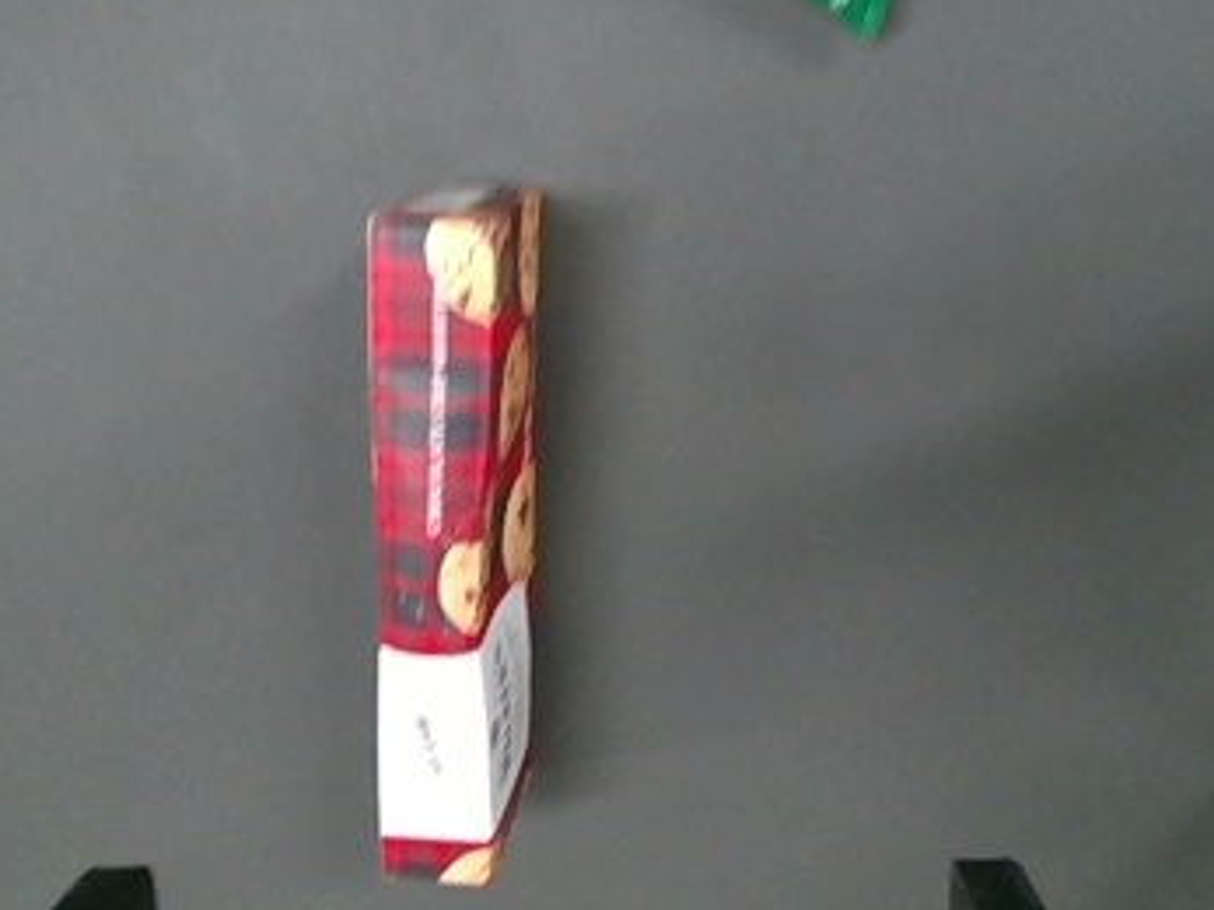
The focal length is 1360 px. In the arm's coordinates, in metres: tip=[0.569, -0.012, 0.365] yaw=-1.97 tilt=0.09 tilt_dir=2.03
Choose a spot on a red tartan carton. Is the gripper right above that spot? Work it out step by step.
Red tartan carton: pixel (449, 253)
Where the gripper would land: (661, 348)
Gap right in the picture ≈ -0.062 m
Gap up in the picture ≈ 0.046 m
Picture right, in the arm's axes = (cos(yaw), sin(yaw)) = (cos(-1.97), sin(-1.97)) = (-0.389, -0.921)
Picture up, in the arm's axes = (-sin(yaw), cos(yaw)) = (0.921, -0.389)
Move = gap right * picture right + gap up * picture up = -0.062 * (-0.389, -0.921) + 0.046 * (0.921, -0.389) = (0.066, 0.039) m
Goal = tip + move = (0.569, -0.012) + (0.066, 0.039) = (0.635, 0.027) m
Distance to move = sqrt(0.066^2 + 0.039^2) = 0.077 m
Lined up (within 0.02 m)? 0.077 >= 0.02, so no
